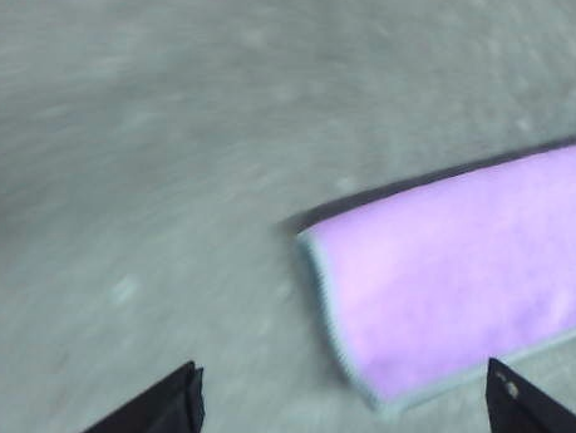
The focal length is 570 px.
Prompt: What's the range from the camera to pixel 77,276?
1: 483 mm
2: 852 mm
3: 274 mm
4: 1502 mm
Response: 3

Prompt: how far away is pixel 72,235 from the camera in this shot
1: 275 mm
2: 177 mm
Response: 1

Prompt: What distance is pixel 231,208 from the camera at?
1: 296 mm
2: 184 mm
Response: 1

